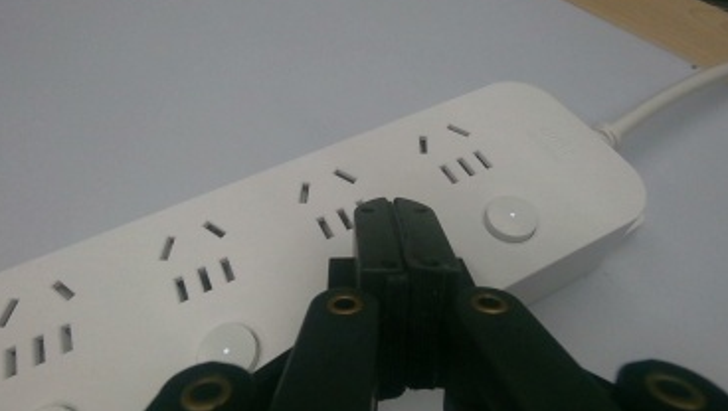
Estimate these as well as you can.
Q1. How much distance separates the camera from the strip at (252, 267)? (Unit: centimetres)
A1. approximately 11.6 centimetres

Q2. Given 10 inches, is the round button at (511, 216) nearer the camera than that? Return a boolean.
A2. true

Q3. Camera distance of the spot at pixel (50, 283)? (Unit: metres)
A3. approximately 0.113 metres

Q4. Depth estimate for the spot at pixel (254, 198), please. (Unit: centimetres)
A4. approximately 12.9 centimetres

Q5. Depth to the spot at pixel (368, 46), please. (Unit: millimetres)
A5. approximately 226 millimetres

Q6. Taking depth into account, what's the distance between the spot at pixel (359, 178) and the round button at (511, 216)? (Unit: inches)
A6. approximately 1.8 inches

